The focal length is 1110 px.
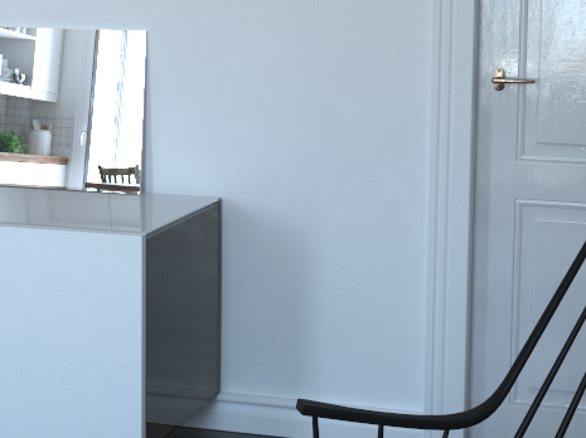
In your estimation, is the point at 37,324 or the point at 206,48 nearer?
the point at 37,324

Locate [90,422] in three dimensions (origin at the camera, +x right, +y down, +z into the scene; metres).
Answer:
(-0.53, 0.53, 3.11)

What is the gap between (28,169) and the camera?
11.9ft

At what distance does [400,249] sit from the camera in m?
3.34

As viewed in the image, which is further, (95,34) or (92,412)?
(95,34)

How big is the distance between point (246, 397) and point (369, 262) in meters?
0.59

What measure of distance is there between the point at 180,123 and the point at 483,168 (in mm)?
945

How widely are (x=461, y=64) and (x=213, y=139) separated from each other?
0.82 meters

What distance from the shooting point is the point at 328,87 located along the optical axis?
10.9 ft

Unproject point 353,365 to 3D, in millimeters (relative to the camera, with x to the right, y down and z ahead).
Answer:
(187, 442, 3453)

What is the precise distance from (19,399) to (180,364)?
6.63 metres

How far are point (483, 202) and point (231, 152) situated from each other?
786 mm

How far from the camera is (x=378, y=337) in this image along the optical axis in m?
3.41

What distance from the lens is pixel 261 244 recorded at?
3.47 metres

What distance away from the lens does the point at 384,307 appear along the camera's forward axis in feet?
11.1

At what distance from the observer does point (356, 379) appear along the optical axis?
136 inches

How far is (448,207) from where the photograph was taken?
324cm

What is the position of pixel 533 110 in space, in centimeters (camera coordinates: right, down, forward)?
(70, -32, 319)

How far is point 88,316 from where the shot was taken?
10.0 feet

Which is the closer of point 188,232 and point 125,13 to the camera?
point 125,13

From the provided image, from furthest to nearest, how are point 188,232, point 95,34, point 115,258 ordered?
point 188,232 > point 95,34 > point 115,258

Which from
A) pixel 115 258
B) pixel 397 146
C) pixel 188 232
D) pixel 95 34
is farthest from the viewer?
pixel 188 232

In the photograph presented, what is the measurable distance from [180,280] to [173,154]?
640 centimetres
